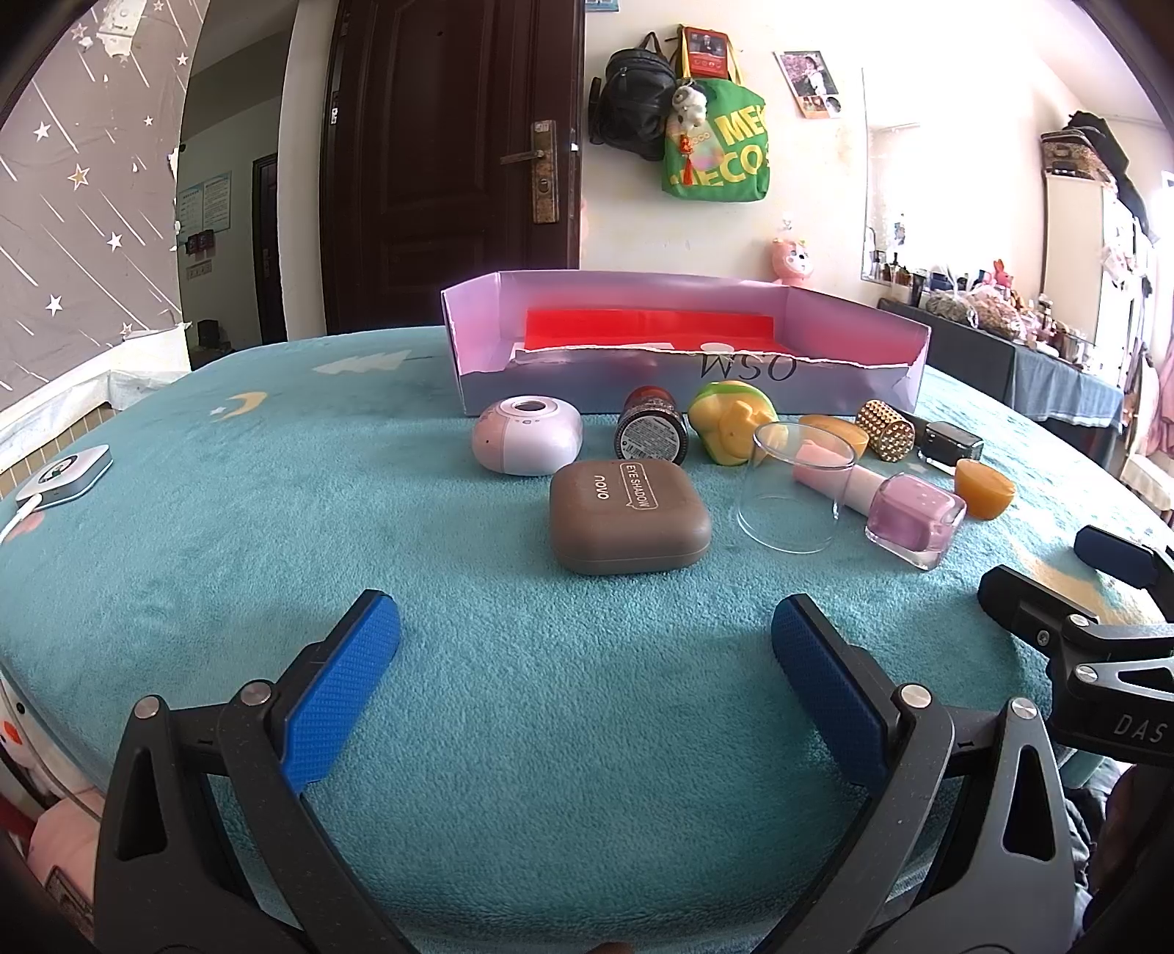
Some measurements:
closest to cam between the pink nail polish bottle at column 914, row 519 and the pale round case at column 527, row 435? The pink nail polish bottle
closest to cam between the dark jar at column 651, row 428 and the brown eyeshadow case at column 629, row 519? The brown eyeshadow case
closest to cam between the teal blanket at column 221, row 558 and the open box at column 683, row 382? The teal blanket
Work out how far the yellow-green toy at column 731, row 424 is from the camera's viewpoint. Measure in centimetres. 17.6 cm
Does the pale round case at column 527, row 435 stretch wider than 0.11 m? No
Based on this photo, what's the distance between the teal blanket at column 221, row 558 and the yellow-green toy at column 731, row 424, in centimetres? 20.4 cm
